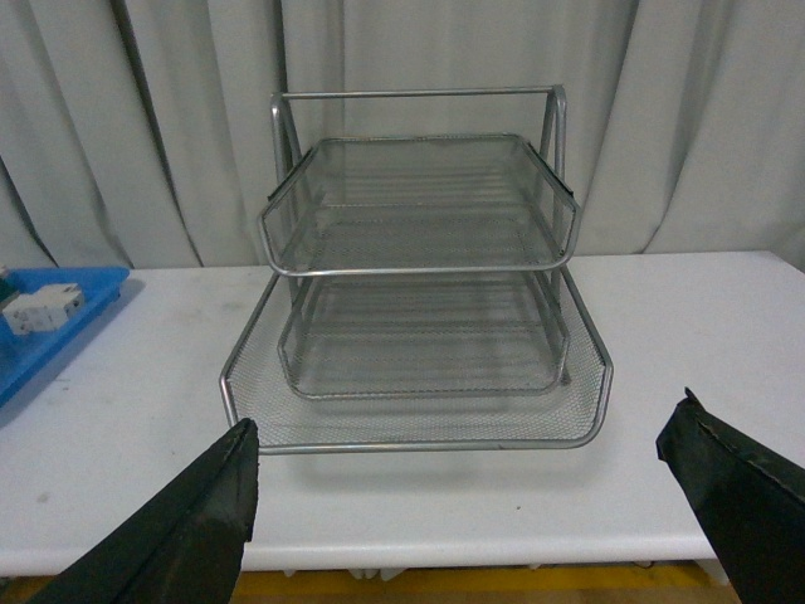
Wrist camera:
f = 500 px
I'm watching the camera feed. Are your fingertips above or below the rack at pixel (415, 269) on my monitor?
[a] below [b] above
[a] below

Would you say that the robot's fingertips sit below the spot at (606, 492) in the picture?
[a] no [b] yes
[a] no

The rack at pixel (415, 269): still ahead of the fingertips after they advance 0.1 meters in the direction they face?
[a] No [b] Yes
[b] Yes

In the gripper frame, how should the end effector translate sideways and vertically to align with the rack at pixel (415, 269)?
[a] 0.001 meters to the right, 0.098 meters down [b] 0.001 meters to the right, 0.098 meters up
[a] 0.001 meters to the right, 0.098 meters down

